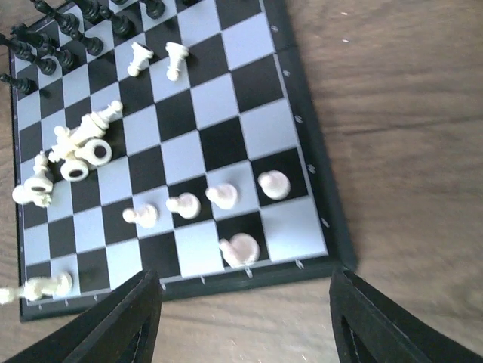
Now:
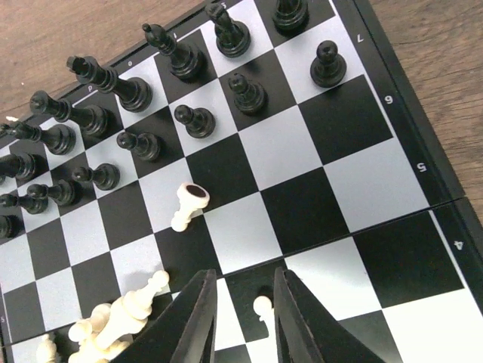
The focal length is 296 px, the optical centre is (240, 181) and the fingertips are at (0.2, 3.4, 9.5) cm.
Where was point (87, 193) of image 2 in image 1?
[81, 61]
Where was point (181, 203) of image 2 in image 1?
[134, 53]
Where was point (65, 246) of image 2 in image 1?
[62, 95]
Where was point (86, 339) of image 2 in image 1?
[63, 135]
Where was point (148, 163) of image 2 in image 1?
[121, 38]
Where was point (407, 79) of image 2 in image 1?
out of view
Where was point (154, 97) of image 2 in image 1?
out of view
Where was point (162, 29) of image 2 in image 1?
out of view
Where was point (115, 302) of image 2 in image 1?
[86, 116]
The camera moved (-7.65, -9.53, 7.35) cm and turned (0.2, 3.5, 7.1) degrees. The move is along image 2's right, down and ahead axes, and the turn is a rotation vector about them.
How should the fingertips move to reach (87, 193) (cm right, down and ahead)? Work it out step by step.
In image 1: (81, 61)
Lens distortion: small
With the camera's turn undone = (81, 61) rotated by (-0.2, -3.5, -7.1) degrees = (43, 80)
Shift in y = 80 - 193 = -113 px
Pixels from centre = 80 - 181 = -101 px
Depth = (focal length * move down - pixels from centre * move ahead) / shift = (296 * (-9.53) - (-101) * 7.35) / (-113) = (-2820.88 - (-742.35)) / (-113) = -2078.53 / (-113) = 18.4 cm
Right of the camera = (x - centre x) * depth / focal length = (87 - 240) * 18.4 / 296 = -9.5 cm
Down from the camera = (y - centre y) * depth / focal length = (193 - 181) * 18.4 / 296 = 0.7 cm
From the fingertips = (right, down, depth) - fingertips = (-9.5, 0.7, 18.4) - (0.2, 3.4, 9.5) = (-9.7, -2.7, 8.9) cm
Is that point where the fingertips would close? no
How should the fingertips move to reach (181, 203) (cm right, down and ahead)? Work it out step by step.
In image 1: (134, 53)
Lens distortion: small
With the camera's turn undone = (134, 53) rotated by (-0.2, -3.5, -7.1) degrees = (98, 66)
Shift in y = 66 - 203 = -137 px
Pixels from centre = 66 - 181 = -115 px
Depth = (focal length * move down - pixels from centre * move ahead) / shift = (296 * (-9.53) - (-115) * 7.35) / (-137) = (-2820.88 - (-845.25)) / (-137) = -1975.63 / (-137) = 14.4 cm
Right of the camera = (x - centre x) * depth / focal length = (181 - 240) * 14.4 / 296 = -2.9 cm
Down from the camera = (y - centre y) * depth / focal length = (203 - 181) * 14.4 / 296 = 1.1 cm
From the fingertips = (right, down, depth) - fingertips = (-2.9, 1.1, 14.4) - (0.2, 3.4, 9.5) = (-3.1, -2.3, 4.9) cm
Is that point where the fingertips would close? no
